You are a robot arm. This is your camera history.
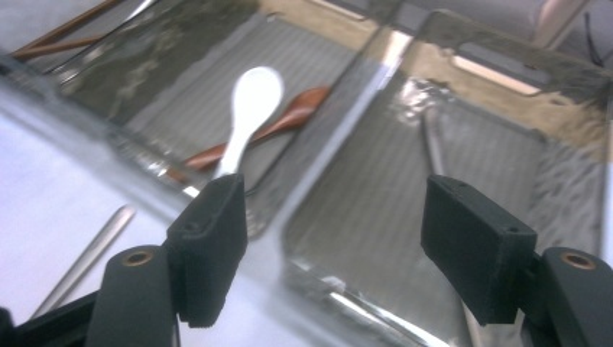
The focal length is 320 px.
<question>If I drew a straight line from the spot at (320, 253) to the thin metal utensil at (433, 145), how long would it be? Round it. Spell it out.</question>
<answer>Fifteen centimetres.</answer>
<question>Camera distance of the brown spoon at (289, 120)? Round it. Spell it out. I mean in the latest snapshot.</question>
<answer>Twenty-eight centimetres.</answer>
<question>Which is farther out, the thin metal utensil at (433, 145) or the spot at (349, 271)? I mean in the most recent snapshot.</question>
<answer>The thin metal utensil at (433, 145).</answer>
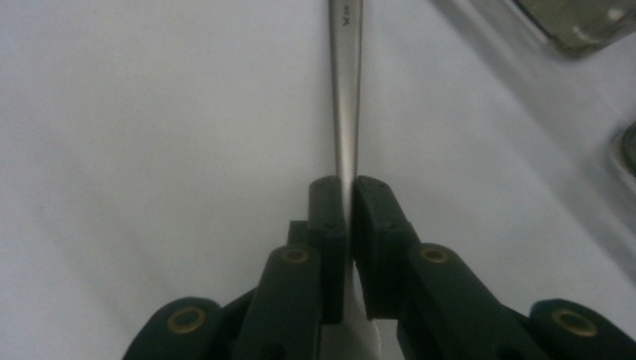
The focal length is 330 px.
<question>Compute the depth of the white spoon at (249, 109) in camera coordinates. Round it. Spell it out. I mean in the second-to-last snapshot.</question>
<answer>Twenty-eight centimetres.</answer>
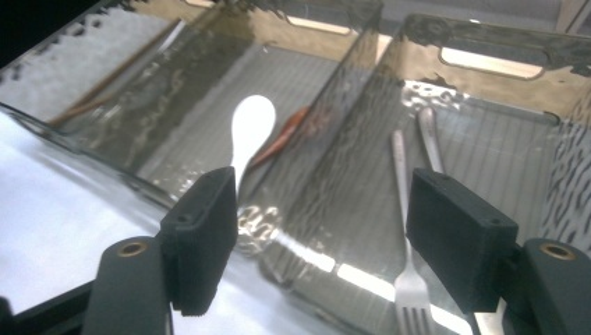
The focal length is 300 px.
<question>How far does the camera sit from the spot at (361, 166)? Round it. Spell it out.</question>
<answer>Twenty-eight centimetres.</answer>
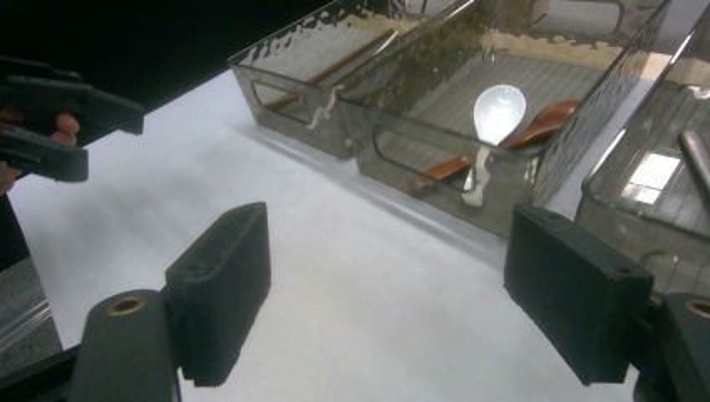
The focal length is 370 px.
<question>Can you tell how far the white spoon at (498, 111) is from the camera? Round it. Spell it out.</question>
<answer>Thirty-two centimetres.</answer>
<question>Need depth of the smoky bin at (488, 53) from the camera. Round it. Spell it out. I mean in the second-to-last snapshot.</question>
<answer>Twenty-seven centimetres.</answer>
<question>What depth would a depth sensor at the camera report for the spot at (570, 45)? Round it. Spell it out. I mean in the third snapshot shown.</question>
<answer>Twenty-three centimetres.</answer>
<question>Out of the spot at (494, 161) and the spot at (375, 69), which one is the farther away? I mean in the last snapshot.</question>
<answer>The spot at (375, 69).</answer>
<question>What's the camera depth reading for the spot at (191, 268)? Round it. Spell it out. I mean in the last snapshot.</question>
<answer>Seven centimetres.</answer>
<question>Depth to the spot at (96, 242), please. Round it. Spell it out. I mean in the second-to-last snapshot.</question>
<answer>Twenty-seven centimetres.</answer>
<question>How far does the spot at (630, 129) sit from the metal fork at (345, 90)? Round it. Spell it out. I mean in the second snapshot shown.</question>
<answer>Ten centimetres.</answer>
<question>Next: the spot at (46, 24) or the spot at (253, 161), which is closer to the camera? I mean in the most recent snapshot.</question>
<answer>The spot at (253, 161).</answer>
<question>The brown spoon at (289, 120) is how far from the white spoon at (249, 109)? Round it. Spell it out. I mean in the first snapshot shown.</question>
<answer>Four centimetres.</answer>
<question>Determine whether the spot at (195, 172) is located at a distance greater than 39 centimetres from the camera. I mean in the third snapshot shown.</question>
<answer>No.</answer>
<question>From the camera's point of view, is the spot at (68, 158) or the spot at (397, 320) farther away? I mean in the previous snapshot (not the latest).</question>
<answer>The spot at (68, 158).</answer>
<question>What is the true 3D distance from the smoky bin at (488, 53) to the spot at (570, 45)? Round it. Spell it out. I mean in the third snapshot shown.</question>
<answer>Five centimetres.</answer>
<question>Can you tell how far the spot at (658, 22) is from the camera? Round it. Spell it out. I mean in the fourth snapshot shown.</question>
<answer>Twenty-nine centimetres.</answer>
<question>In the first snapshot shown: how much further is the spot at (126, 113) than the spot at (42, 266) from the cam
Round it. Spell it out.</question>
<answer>Seven centimetres.</answer>
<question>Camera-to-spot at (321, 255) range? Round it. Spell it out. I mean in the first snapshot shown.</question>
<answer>Twenty-four centimetres.</answer>
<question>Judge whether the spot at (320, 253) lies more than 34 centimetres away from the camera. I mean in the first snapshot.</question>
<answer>No.</answer>
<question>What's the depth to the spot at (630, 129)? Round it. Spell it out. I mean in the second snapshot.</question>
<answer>Eleven centimetres.</answer>
